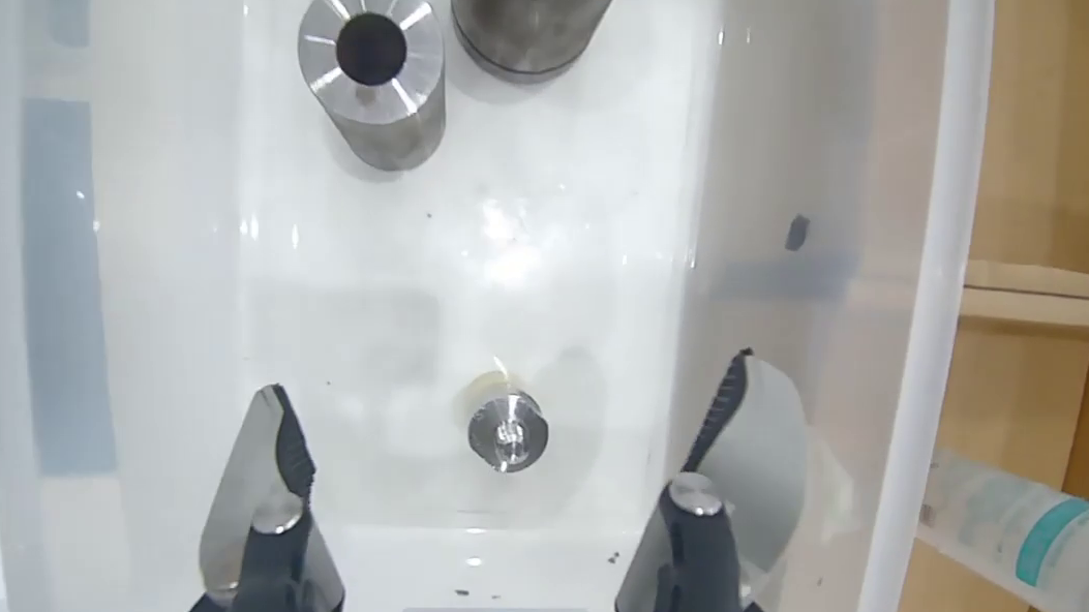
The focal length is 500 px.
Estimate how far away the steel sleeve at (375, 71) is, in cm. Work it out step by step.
Actual size ≈ 3.7 cm
Opposite edges: (302, 74), (443, 70)
Apparent size = √((443 − 302)² + (74 − 70)²) = 141 px
Distance from the camera = focal length × actual size / apparent size = 500 × 3.7 / 141 = 13.1 cm
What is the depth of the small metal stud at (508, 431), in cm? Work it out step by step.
Actual size ≈ 2.4 cm
Opposite edges: (483, 460), (536, 402)
Apparent size = √((536 − 483)² + (460 − 402)²) = 79 px
Distance from the camera = focal length × actual size / apparent size = 500 × 2.4 / 79 = 15.2 cm
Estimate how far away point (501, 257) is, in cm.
18.7
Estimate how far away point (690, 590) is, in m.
0.073
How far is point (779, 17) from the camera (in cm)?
14.9
